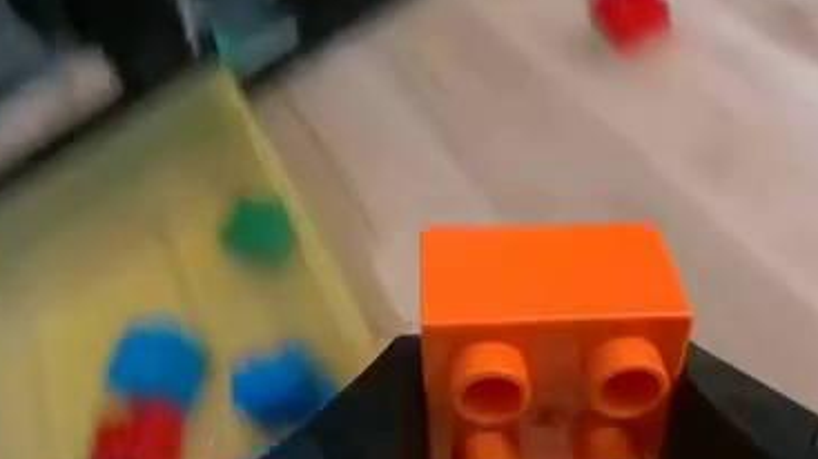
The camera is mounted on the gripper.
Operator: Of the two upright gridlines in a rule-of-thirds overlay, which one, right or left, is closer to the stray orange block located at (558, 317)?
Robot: right
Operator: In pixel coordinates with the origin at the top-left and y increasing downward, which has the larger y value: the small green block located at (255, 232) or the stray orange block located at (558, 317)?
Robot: the stray orange block
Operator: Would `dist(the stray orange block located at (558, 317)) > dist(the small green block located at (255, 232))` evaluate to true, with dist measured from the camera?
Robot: no
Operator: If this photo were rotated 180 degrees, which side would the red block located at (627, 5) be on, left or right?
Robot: left
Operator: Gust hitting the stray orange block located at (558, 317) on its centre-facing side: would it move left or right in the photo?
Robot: right
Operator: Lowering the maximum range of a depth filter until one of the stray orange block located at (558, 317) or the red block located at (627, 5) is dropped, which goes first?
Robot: the red block
